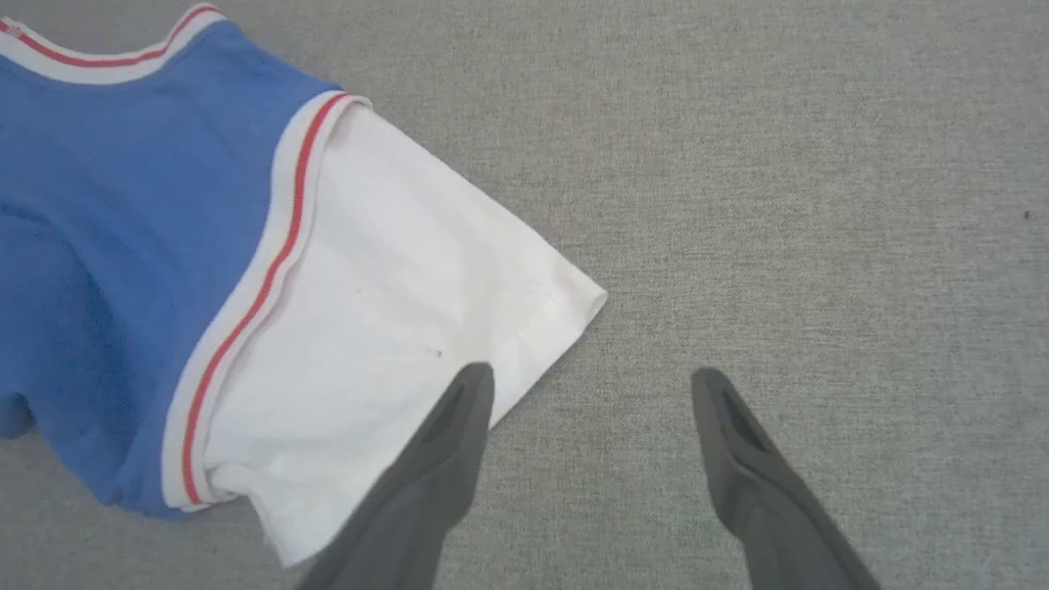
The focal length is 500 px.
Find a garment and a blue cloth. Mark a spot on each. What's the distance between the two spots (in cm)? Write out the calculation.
Garment: pixel (232, 276), depth ~ 17.2 cm
Blue cloth: pixel (96, 184), depth ~ 19.2 cm
Offset in the image plane ~ 8.1 cm
Depth offset = 19.2 - 17.2 = 2.0 cm
Total distance = sqrt(offset in the image plane**2 + depth offset**2) = sqrt(8.1**2 + 2.0**2) = 8.3 cm
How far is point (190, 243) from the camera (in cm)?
17.9
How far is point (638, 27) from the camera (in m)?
0.191
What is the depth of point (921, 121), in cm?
16.4
